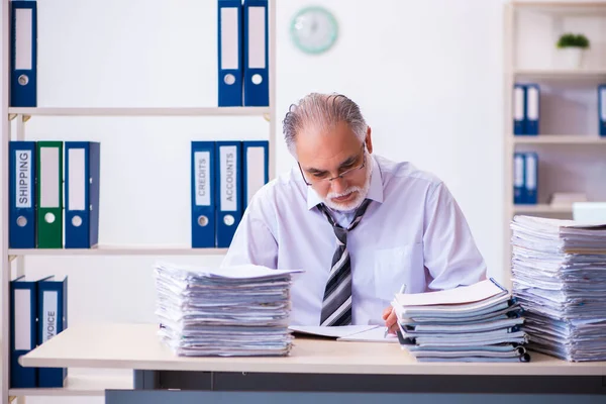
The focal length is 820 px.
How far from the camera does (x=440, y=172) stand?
15.8 ft

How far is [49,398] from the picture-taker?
4.27m

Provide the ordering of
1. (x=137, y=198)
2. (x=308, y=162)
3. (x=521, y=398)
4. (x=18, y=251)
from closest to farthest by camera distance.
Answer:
(x=521, y=398), (x=308, y=162), (x=18, y=251), (x=137, y=198)

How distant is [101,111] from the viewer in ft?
9.48

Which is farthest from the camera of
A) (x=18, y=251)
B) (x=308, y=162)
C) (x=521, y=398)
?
(x=18, y=251)

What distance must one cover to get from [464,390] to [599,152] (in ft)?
11.8

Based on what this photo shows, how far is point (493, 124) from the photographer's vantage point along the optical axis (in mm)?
4816

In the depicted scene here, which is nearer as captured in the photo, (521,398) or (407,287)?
(521,398)

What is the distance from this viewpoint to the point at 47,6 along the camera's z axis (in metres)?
4.50

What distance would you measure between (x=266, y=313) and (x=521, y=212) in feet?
11.2

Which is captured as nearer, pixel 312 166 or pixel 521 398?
pixel 521 398

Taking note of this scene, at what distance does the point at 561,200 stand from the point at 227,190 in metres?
2.54

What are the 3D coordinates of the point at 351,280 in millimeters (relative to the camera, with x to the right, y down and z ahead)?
(138, 220, 2297)

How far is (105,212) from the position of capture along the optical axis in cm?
459

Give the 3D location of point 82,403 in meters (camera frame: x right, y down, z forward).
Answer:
(-1.15, 1.05, 4.27)

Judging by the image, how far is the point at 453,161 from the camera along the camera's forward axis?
15.8 feet

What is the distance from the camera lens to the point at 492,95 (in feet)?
15.8

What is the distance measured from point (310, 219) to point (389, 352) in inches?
30.6

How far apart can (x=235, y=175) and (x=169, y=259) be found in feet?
2.72

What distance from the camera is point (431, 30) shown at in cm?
479

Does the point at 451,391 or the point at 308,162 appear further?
the point at 308,162

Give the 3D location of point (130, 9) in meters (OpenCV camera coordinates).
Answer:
(-0.96, -1.07, 4.56)

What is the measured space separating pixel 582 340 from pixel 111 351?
3.02 feet
